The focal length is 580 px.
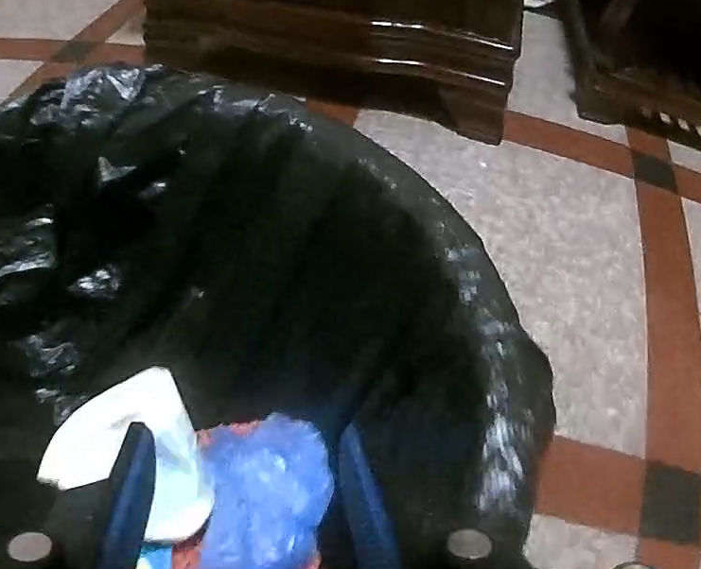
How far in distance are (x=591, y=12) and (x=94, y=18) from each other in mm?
1349

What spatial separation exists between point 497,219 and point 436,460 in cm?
84.9

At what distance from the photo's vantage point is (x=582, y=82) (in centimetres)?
121.9

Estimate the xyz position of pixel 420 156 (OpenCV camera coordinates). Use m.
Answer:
(0.137, -0.242, 1.088)

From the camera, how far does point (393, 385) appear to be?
0.25m

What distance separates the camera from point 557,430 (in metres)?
0.76

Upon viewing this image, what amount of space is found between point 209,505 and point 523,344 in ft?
0.52

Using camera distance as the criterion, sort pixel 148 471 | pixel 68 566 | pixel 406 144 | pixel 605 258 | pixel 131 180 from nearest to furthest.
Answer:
pixel 68 566, pixel 148 471, pixel 131 180, pixel 605 258, pixel 406 144

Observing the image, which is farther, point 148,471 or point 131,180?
point 131,180

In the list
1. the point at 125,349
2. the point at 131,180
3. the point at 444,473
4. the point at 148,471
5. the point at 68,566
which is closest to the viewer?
the point at 68,566

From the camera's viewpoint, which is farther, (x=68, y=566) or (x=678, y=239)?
(x=678, y=239)

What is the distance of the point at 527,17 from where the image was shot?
1.54m

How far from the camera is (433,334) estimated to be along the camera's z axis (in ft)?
0.73

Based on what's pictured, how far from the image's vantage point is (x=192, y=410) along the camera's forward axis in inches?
12.30

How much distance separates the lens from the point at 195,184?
0.28m

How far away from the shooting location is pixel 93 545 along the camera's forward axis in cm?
7.6

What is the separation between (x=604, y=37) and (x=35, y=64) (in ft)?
4.58

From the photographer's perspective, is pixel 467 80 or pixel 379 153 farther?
pixel 467 80

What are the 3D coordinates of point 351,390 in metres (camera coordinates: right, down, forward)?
(0.001, 0.050, 0.272)

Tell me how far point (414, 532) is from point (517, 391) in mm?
113

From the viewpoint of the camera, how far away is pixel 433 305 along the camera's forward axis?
22.5 cm

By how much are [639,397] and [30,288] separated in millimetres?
819

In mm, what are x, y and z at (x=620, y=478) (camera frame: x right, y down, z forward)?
(385, 263, 719)
